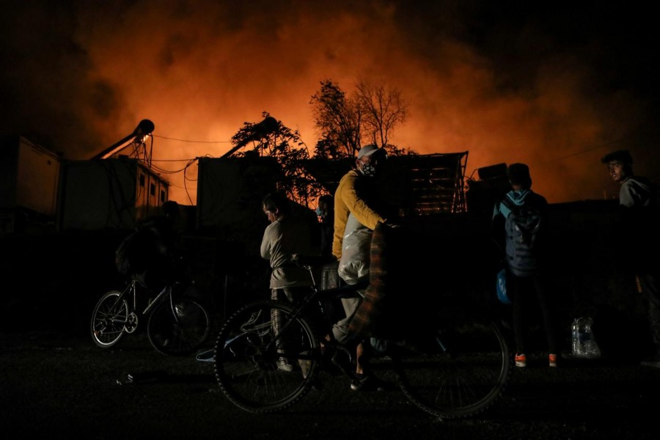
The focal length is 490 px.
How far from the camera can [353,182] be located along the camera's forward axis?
380cm

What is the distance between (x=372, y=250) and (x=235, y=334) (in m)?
1.21

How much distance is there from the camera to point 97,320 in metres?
6.97

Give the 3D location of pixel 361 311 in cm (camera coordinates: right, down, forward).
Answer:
(21, 61, 327)

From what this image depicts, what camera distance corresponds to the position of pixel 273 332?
3678 millimetres

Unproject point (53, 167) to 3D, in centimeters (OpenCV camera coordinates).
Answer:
(-1548, -293, 2758)

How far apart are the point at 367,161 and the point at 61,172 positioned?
74.0 feet

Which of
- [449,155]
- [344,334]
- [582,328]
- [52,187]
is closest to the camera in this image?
[344,334]

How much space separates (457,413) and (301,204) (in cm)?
1064

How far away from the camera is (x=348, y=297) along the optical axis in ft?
11.8

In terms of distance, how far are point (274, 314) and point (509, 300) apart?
2430 mm

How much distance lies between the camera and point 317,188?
13383 mm

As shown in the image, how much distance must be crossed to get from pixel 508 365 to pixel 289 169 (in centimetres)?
998

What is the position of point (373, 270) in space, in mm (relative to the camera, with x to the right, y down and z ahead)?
(289, 333, 3268)

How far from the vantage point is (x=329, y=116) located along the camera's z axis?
17.9 metres

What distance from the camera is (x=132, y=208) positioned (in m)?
22.5

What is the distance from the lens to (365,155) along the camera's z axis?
13.0ft

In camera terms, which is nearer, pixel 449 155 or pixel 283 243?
pixel 283 243

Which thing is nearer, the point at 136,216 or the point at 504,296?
the point at 504,296

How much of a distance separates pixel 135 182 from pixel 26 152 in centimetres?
689

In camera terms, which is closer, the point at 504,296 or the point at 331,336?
the point at 331,336

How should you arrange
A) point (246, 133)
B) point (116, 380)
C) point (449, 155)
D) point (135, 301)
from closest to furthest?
1. point (116, 380)
2. point (135, 301)
3. point (246, 133)
4. point (449, 155)

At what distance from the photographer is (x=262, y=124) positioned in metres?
11.9
